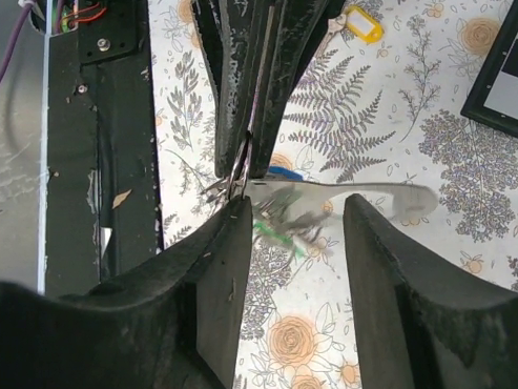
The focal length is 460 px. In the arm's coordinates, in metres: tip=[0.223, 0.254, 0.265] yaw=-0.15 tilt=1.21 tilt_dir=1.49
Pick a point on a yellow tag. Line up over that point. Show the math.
Yellow tag: at (361, 24)
Spot straight below the gripper: (357, 266)
Error right in the picture ≈ 0.015 m
Error up in the picture ≈ 0.234 m
Picture right, in the arm's axes = (cos(yaw), sin(yaw)) = (cos(-0.15), sin(-0.15)) = (0.989, -0.149)
Picture up, in the arm's axes = (-sin(yaw), cos(yaw)) = (0.149, 0.989)
Move = error right × picture right + error up × picture up = 0.015 × (0.989, -0.149) + 0.234 × (0.149, 0.989) = (0.050, 0.229) m
New position = tip + move = (0.223, 0.254) + (0.050, 0.229) = (0.273, 0.483) m
Distance to move = √(0.050² + 0.229²) = 0.234 m
Lined up before the move (within 0.02 m)? 0.234 ≥ 0.02, so no
